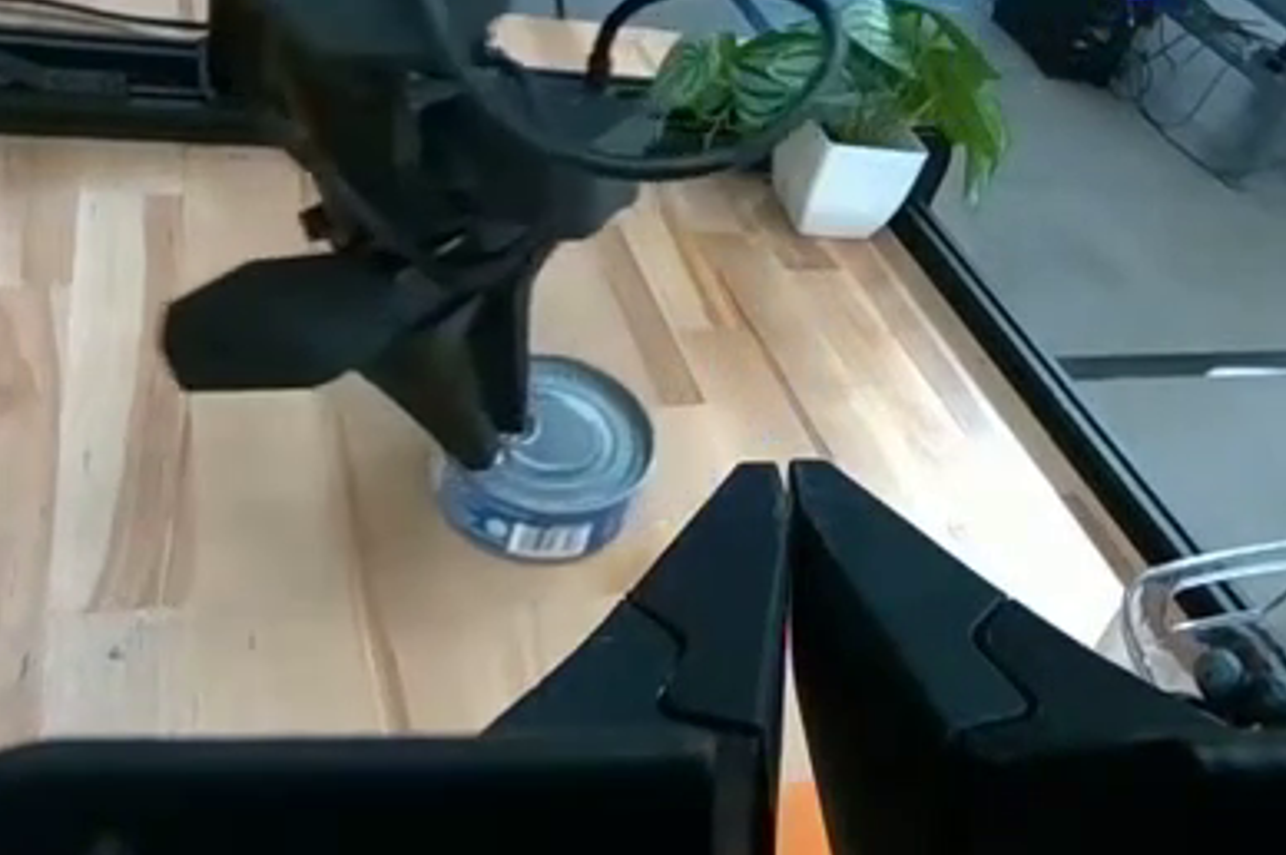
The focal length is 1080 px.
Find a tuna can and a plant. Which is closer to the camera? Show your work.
Tuna can: pixel (535, 508), depth: about 39.3 cm
Plant: pixel (919, 77), depth: about 58.3 cm
Depths: 39.3 < 58.3
Answer: tuna can
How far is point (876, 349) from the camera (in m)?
0.58
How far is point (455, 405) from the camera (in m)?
0.37
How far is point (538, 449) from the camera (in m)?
0.41
